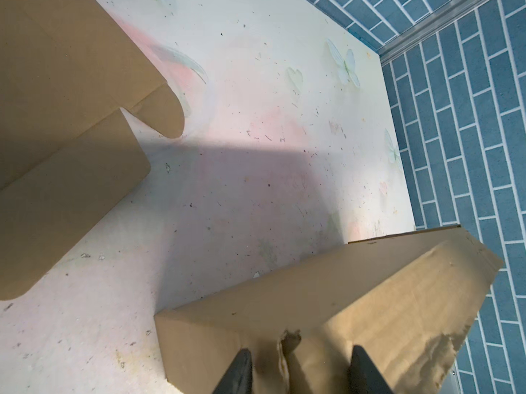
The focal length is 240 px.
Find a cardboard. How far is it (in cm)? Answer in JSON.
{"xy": [391, 295], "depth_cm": 13.2}
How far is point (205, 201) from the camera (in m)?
0.245
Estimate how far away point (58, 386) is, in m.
0.155
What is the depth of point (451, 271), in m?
0.192
